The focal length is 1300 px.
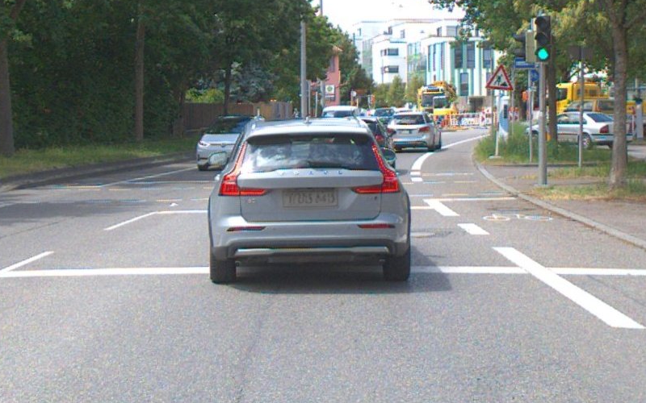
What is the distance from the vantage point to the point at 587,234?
54.1ft

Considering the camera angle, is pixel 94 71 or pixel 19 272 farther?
pixel 94 71

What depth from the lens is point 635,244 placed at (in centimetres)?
1543

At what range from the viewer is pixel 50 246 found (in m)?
16.2

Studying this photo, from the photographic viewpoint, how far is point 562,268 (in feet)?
43.0

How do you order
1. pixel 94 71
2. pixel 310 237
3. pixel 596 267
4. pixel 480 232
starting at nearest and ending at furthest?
pixel 310 237 → pixel 596 267 → pixel 480 232 → pixel 94 71

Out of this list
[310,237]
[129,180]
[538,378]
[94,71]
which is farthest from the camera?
[94,71]

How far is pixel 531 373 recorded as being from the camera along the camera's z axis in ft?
26.0

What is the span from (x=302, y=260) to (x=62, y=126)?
39802 millimetres

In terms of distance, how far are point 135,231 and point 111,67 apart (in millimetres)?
36372

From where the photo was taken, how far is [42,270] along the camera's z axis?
13.5m

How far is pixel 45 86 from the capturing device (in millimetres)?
47739

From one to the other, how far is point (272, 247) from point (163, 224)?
832cm

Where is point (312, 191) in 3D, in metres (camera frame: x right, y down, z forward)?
(-0.10, -0.08, 11.11)

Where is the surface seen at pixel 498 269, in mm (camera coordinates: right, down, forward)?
(1725, 637, 12975)

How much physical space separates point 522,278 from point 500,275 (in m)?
0.31

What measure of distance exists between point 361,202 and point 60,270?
12.6 feet

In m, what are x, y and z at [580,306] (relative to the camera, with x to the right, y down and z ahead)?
(2.06, 0.80, 10.62)

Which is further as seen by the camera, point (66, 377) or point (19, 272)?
point (19, 272)

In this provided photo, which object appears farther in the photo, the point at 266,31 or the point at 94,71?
the point at 266,31

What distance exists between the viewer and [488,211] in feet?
66.2

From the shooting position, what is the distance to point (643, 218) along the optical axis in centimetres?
1845

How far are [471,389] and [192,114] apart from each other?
57.1 m
